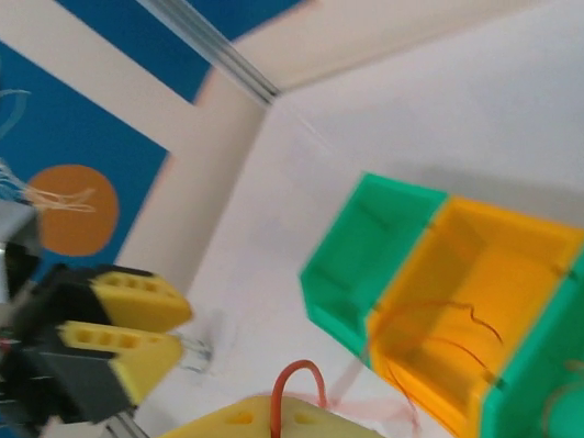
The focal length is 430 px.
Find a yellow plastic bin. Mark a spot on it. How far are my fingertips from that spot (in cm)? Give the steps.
Where the fingertips would meet: pixel (275, 417), depth ~ 9.4 cm
Yellow plastic bin: pixel (480, 277), depth ~ 41.7 cm
Forward = object depth - fingertip depth = 41.7 - 9.4 = 32.3 cm
Right of the fingertips ~ 20.4 cm
Down from the fingertips ~ -2.0 cm
Distance = sqrt(forward**2 + right**2 + down**2) = sqrt(32.3**2 + 20.4**2 + (-2.0)**2) = 38.3 cm
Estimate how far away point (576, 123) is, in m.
0.415
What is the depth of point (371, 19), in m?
0.662
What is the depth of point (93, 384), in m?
0.229
